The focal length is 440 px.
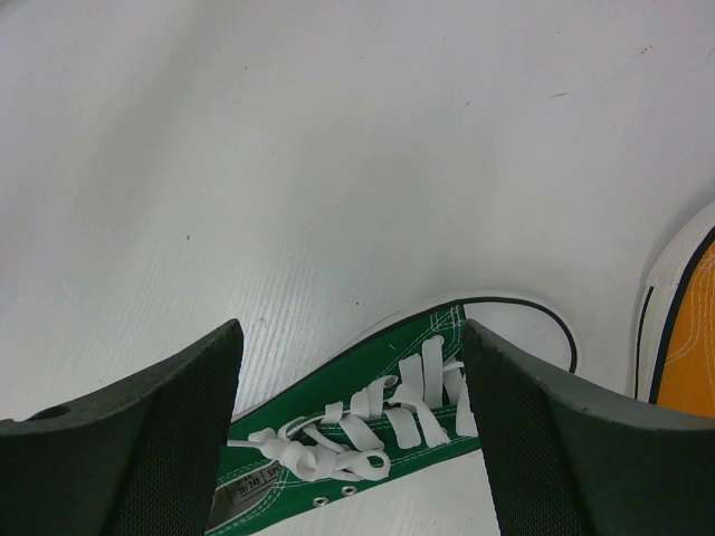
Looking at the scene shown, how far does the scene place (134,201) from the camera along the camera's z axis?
12.93 inches

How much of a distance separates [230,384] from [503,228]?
0.713 ft

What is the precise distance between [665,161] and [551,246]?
3.66 inches

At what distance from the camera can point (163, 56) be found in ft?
1.127

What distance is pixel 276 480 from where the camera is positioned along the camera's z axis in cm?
22.6

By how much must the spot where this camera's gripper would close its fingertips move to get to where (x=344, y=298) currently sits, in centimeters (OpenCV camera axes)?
(-0.5, -0.1, 14.8)

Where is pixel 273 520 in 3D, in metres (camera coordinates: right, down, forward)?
(-0.045, 0.138, 0.237)

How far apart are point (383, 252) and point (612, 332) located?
0.153m

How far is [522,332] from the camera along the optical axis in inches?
10.96

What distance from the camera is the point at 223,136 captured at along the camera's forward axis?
32.6 cm

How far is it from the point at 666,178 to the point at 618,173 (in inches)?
1.16

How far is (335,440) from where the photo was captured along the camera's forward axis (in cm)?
22.3

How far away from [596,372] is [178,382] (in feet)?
0.856

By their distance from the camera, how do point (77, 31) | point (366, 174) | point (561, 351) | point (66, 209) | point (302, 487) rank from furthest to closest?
1. point (77, 31)
2. point (66, 209)
3. point (366, 174)
4. point (561, 351)
5. point (302, 487)

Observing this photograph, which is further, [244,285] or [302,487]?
[244,285]

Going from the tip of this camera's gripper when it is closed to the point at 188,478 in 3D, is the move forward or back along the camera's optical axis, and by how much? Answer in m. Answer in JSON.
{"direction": "back", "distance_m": 0.050}

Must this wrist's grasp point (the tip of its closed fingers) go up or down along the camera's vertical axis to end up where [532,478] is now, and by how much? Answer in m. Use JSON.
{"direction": "down", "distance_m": 0.022}

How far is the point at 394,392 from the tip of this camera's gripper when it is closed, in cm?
9.1

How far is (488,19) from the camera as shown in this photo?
1.023 ft

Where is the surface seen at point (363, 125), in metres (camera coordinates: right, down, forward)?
(0.006, -0.103, 0.313)

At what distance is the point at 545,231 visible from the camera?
0.938ft

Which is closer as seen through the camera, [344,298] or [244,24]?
[344,298]

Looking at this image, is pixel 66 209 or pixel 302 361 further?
pixel 66 209

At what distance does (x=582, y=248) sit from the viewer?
0.282m

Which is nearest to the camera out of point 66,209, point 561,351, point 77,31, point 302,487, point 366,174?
point 302,487

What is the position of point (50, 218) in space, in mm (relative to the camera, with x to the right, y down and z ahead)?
(-237, -39, 336)

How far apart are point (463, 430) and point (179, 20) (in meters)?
0.365
